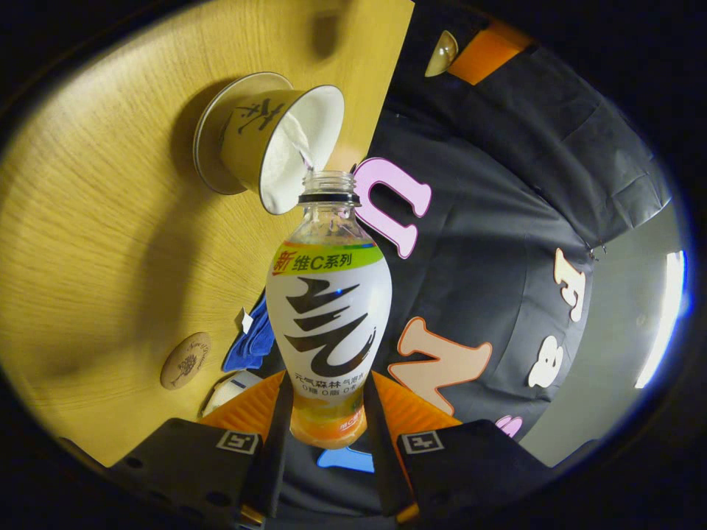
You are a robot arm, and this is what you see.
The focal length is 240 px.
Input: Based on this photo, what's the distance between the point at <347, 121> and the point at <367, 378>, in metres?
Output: ~0.457 m
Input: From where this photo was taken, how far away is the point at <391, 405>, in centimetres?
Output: ~9.8 cm
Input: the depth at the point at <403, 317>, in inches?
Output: ~26.0 in
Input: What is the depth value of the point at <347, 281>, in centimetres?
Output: ~9.5 cm
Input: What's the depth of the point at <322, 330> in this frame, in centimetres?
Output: ~9.6 cm
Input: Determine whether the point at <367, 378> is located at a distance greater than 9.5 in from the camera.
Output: Nope
